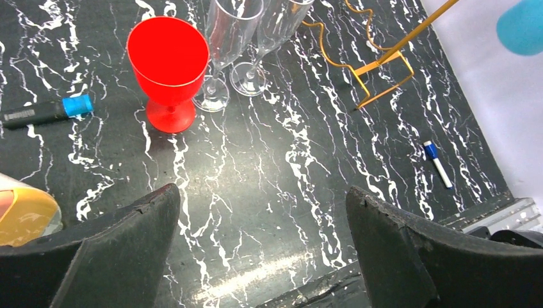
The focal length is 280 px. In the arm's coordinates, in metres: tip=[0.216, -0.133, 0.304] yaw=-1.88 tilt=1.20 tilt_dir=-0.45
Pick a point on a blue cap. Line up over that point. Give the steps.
Blue cap: pixel (78, 105)
Spot straight below the gripper: (200, 222)
Offset right in the picture ≈ -0.181 m
Offset up in the picture ≈ 0.156 m
Picture right, in the arm's axes = (cos(yaw), sin(yaw)) = (cos(-1.88), sin(-1.88)) = (-0.304, -0.953)
Picture up, in the arm's axes = (-sin(yaw), cos(yaw)) = (0.953, -0.304)
Move = offset right * picture right + offset up * picture up = -0.181 * (-0.304, -0.953) + 0.156 * (0.953, -0.304) = (0.204, 0.125) m
Goal = tip + move = (0.216, -0.133) + (0.204, 0.125) = (0.420, -0.008) m
Length of the move = sqrt(0.204^2 + 0.125^2) = 0.239 m
Lined up already (within 0.02 m)? 0.239 >= 0.02, so no
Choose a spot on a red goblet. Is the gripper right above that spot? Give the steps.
Red goblet: pixel (166, 45)
Spot straight below the gripper: (200, 222)
Offset right in the picture ≈ -0.067 m
Offset up in the picture ≈ 0.194 m
Picture right, in the arm's axes = (cos(yaw), sin(yaw)) = (cos(-1.88), sin(-1.88)) = (-0.304, -0.953)
Picture up, in the arm's axes = (-sin(yaw), cos(yaw)) = (0.953, -0.304)
Move = offset right * picture right + offset up * picture up = -0.067 * (-0.304, -0.953) + 0.194 * (0.953, -0.304) = (0.205, 0.005) m
Goal = tip + move = (0.216, -0.133) + (0.205, 0.005) = (0.421, -0.128) m
Length of the move = sqrt(0.205^2 + 0.005^2) = 0.205 m
Lined up (within 0.02 m)? 0.205 >= 0.02, so no
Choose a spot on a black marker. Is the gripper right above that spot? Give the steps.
Black marker: pixel (55, 110)
Spot straight below the gripper: (200, 222)
Offset right in the picture ≈ -0.207 m
Offset up in the picture ≈ 0.145 m
Picture right, in the arm's axes = (cos(yaw), sin(yaw)) = (cos(-1.88), sin(-1.88)) = (-0.304, -0.953)
Picture up, in the arm's axes = (-sin(yaw), cos(yaw)) = (0.953, -0.304)
Move = offset right * picture right + offset up * picture up = -0.207 * (-0.304, -0.953) + 0.145 * (0.953, -0.304) = (0.201, 0.153) m
Goal = tip + move = (0.216, -0.133) + (0.201, 0.153) = (0.417, 0.020) m
Length of the move = sqrt(0.201^2 + 0.153^2) = 0.253 m
Lined up (within 0.02 m)? 0.253 >= 0.02, so no
